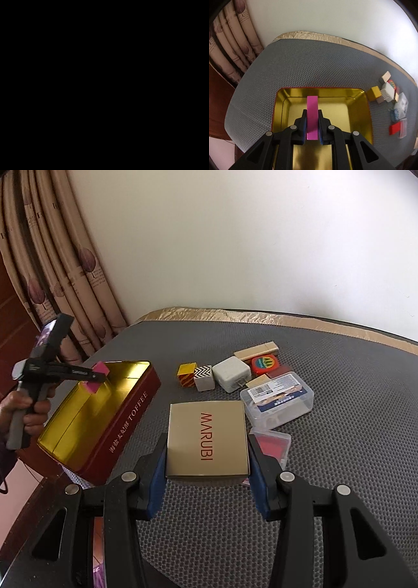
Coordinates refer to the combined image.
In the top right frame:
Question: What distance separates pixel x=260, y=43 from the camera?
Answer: roughly 45.5 cm

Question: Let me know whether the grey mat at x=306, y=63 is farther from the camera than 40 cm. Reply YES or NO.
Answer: NO

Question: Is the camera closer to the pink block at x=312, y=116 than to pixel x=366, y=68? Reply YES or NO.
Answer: YES

